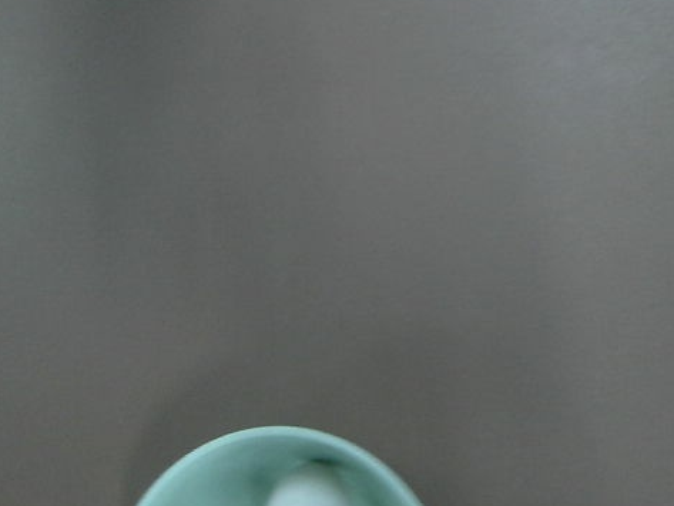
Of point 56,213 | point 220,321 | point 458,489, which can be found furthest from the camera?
point 56,213

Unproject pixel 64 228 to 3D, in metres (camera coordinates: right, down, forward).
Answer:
(-0.147, -0.013, 0.361)

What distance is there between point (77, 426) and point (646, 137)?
311mm

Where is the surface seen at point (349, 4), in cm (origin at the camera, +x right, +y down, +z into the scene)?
(0.7, -13.4, 34.9)

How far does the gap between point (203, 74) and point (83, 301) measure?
0.448ft

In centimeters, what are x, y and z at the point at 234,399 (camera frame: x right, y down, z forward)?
(-4.9, 7.0, 32.4)

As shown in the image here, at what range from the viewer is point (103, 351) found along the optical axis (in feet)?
1.126

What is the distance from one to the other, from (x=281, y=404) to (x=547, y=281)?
0.451ft

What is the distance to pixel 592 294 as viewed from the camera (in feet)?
0.971

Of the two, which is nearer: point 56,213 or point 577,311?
point 577,311

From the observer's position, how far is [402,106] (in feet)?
1.088

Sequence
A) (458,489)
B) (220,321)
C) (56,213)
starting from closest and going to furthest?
1. (458,489)
2. (220,321)
3. (56,213)

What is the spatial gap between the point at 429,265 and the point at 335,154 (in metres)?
0.075

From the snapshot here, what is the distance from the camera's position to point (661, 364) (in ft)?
0.934

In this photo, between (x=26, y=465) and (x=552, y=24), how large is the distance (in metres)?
0.344

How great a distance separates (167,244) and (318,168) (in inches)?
3.47

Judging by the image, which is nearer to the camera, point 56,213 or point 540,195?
point 540,195

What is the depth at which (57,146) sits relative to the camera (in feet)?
1.220

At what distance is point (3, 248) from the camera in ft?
1.204

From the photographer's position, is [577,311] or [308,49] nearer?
[577,311]

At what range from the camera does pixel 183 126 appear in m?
0.357

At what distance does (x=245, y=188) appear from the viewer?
34.2cm

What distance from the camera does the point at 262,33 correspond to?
0.357 m
